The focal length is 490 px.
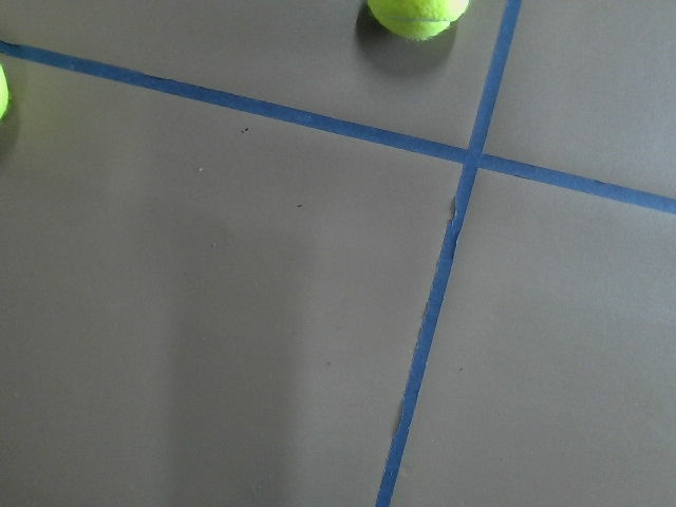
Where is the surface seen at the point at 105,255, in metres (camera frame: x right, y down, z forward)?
(-0.168, 0.002, 0.350)

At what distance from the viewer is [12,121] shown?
34.6 cm

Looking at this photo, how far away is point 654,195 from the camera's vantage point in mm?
337

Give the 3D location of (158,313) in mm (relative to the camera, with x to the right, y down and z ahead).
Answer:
(-130, 44, 352)

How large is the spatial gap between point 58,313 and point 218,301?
0.385 feet

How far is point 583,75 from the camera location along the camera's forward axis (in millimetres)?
332

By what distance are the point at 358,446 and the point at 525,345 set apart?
0.459ft

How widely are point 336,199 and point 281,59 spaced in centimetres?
10.3

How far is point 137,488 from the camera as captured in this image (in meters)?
0.362

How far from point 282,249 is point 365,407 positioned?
5.06 inches

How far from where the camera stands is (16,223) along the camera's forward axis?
35.1cm

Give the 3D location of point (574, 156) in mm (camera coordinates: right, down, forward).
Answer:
(162, -66, 336)

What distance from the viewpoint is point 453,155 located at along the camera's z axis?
339mm

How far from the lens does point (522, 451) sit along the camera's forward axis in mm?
352

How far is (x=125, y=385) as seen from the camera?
357mm

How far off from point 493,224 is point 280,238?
0.150m

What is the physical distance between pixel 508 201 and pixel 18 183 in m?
0.348

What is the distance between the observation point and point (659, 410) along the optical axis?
0.347 metres
